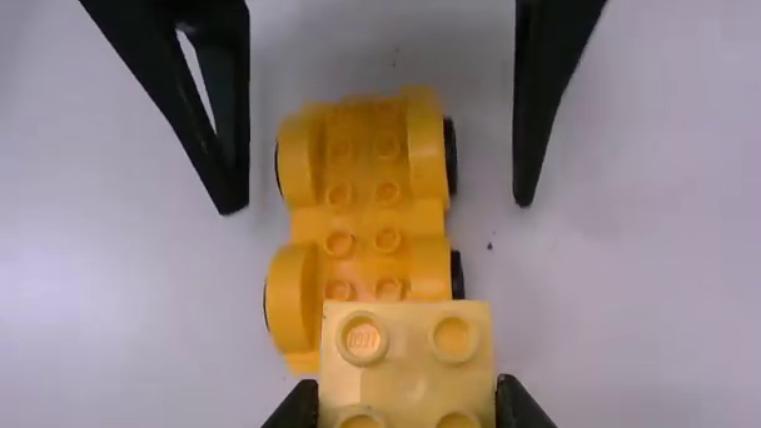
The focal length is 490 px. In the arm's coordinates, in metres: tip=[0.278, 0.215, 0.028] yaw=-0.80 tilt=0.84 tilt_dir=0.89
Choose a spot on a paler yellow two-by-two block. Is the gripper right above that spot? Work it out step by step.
Paler yellow two-by-two block: pixel (407, 416)
Going straight down, the gripper lands at: (405, 407)
Error right in the image ≈ 0.002 m
Error up in the image ≈ -0.002 m
Image right, in the arm's axes = (cos(yaw), sin(yaw)) = (cos(-0.80), sin(-0.80)) = (0.697, -0.717)
Image up, in the arm's axes = (-sin(yaw), cos(yaw)) = (0.717, 0.697)
Move = error right * image right + error up * image up = 0.002 * (0.697, -0.717) + (-0.002) * (0.717, 0.697) = (0.000, -0.003) m
Target = tip + move = (0.278, 0.215) + (0.000, -0.003) = (0.278, 0.212) m
Length of the move = sqrt(0.000^2 + (-0.003)^2) = 0.003 m
Lined up (within 0.02 m)? 0.003 < 0.02, so yes
